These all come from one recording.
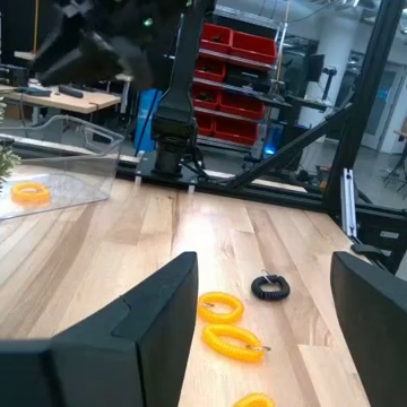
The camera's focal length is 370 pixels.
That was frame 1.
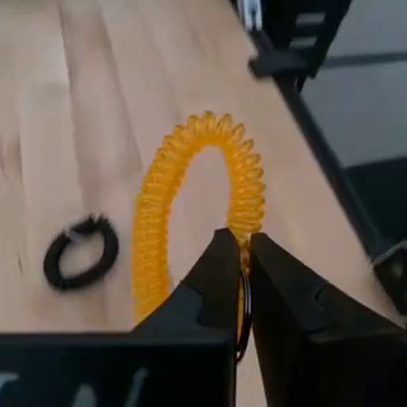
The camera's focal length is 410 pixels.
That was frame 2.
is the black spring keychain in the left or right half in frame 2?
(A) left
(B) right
A
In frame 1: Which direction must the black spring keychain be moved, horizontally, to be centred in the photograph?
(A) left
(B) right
A
